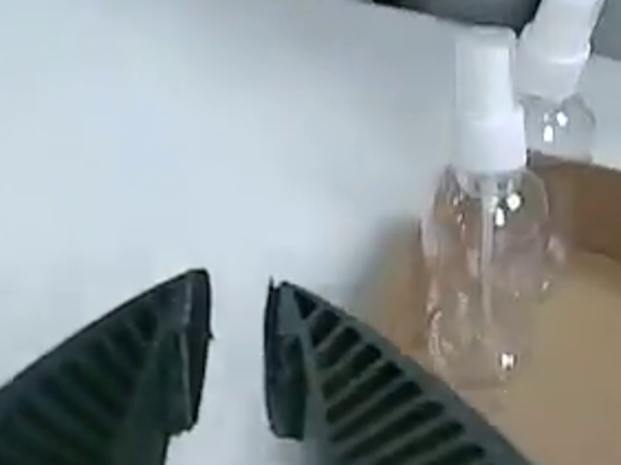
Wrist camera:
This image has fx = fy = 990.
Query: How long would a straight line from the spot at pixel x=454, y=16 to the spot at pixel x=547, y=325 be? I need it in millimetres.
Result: The distance separating the spot at pixel x=454, y=16 and the spot at pixel x=547, y=325 is roughly 195 millimetres.
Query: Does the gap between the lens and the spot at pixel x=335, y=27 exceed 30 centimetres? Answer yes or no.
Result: yes
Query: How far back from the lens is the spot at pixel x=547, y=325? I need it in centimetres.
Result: The spot at pixel x=547, y=325 is at a depth of 40.4 centimetres.
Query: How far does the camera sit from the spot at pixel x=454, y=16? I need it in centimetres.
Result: Relative to the camera, the spot at pixel x=454, y=16 sits at a depth of 52.5 centimetres.
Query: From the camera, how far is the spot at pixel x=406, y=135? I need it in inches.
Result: The estimated depth of the spot at pixel x=406, y=135 from the camera is 18.8 inches.
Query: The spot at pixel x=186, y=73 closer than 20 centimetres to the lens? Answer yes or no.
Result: no
